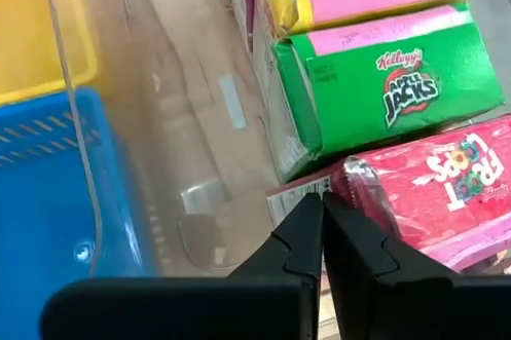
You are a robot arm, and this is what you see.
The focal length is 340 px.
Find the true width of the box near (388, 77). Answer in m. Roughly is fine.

0.04 meters

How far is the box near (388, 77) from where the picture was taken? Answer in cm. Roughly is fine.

10 centimeters

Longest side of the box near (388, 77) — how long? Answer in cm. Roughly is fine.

7 centimeters

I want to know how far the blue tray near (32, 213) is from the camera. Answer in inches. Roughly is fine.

8 inches

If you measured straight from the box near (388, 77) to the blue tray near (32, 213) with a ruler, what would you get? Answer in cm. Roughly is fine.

22 centimeters

